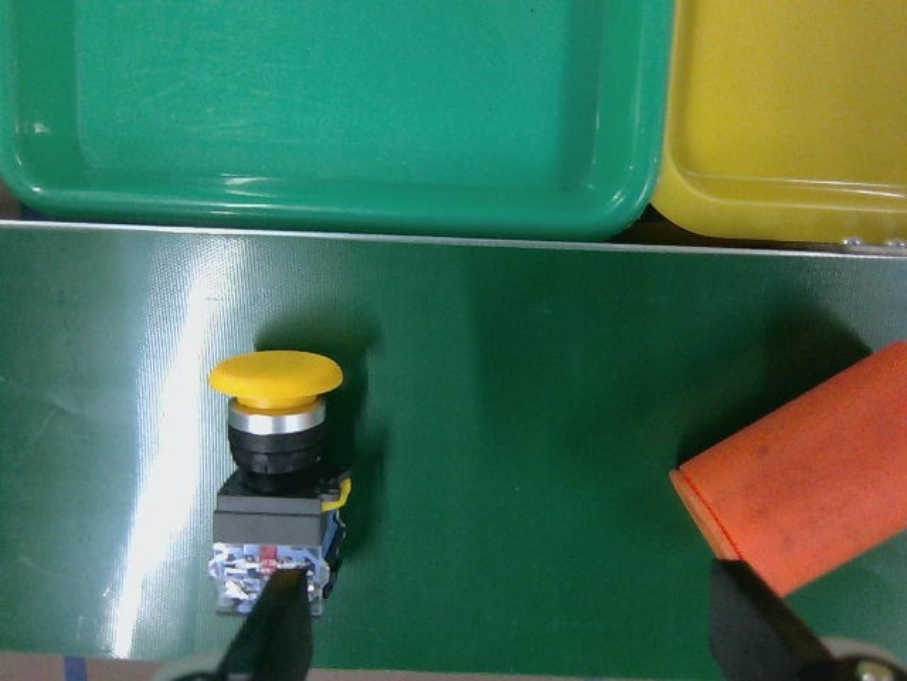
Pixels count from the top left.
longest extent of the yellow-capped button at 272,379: 39 millimetres.
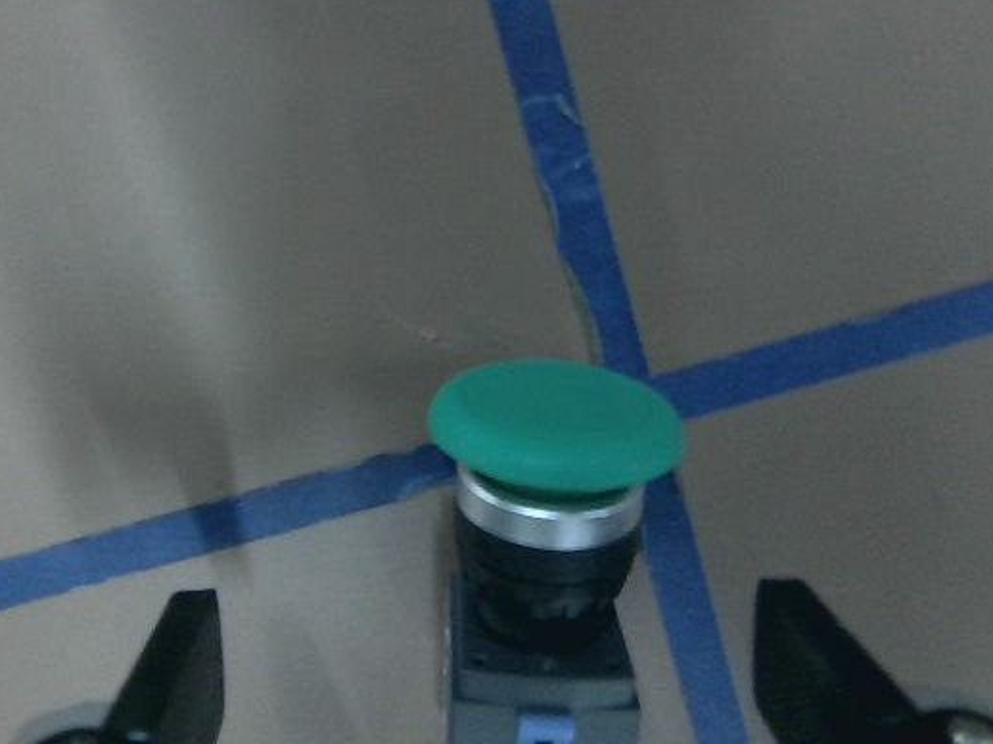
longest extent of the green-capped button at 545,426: 38 millimetres.
